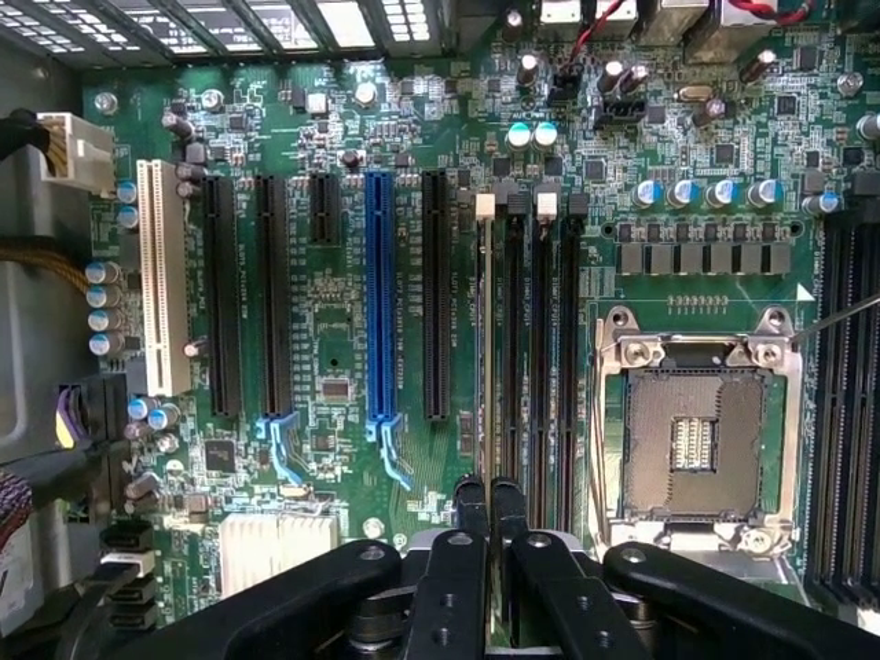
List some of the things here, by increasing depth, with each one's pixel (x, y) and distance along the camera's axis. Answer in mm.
1. white power connector: [90, 154]; 190 mm
2. white expansion slot: [161, 211]; 192 mm
3. black memory slot: [569, 244]; 195 mm
4. black memory slot: [541, 246]; 196 mm
5. green computer motherboard: [550, 260]; 198 mm
6. black expansion slot: [436, 235]; 198 mm
7. black expansion slot: [325, 204]; 199 mm
8. black memory slot: [513, 286]; 199 mm
9. blue expansion slot: [382, 415]; 200 mm
10. black expansion slot: [843, 556]; 200 mm
11. black memory slot: [271, 219]; 201 mm
12. black expansion slot: [220, 245]; 203 mm

